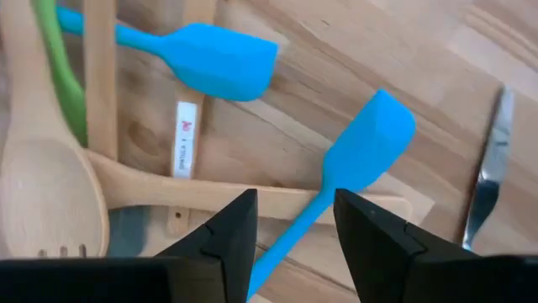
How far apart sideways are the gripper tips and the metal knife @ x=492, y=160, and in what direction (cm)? right: 13.7 cm
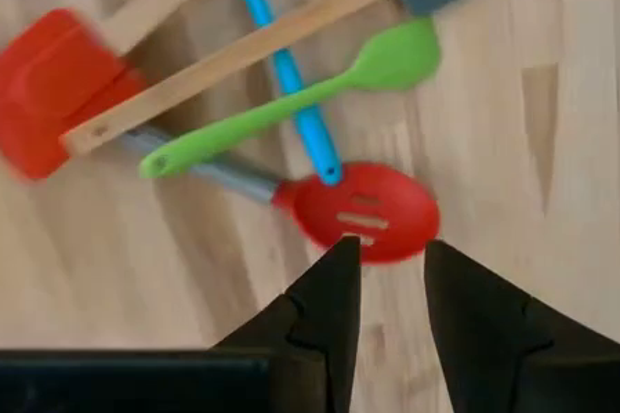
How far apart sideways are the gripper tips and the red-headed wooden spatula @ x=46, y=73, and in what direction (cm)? left: 17.7 cm
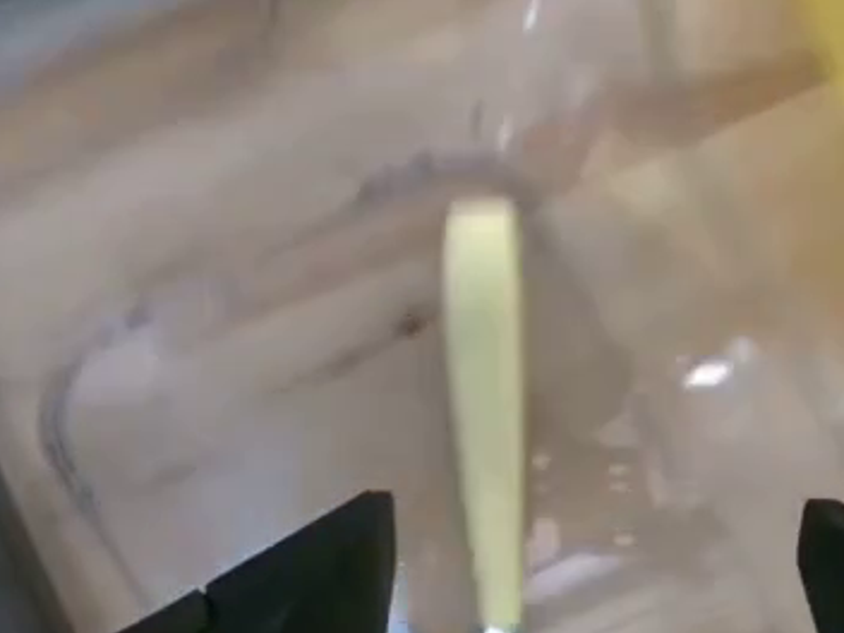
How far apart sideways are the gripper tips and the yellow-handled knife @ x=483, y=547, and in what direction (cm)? left: 2.3 cm
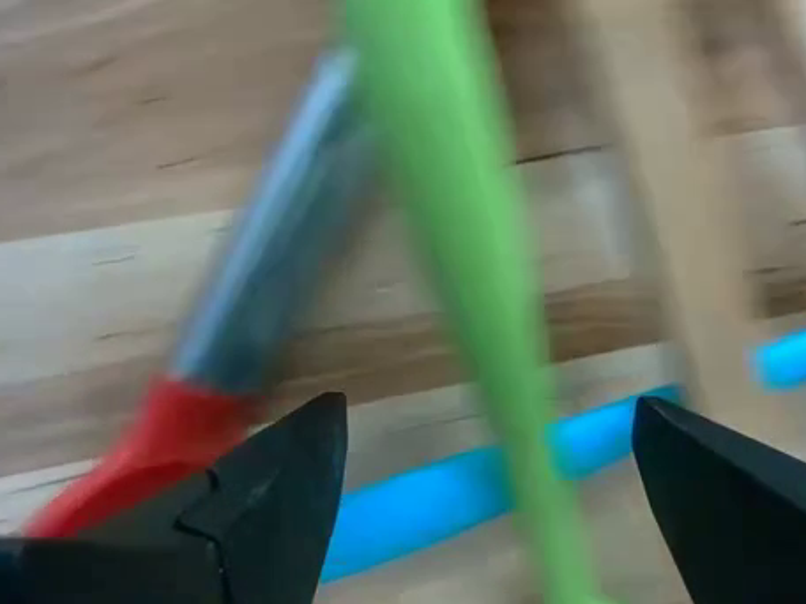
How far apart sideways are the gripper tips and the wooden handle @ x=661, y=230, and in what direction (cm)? right: 4.0 cm
